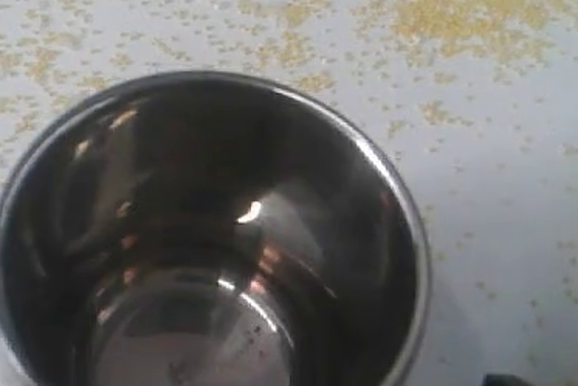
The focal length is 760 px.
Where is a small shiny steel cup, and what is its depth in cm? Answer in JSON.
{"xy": [211, 259], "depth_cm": 18.1}
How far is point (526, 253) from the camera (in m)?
0.201
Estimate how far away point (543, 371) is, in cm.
18.7
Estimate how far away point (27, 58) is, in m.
0.227
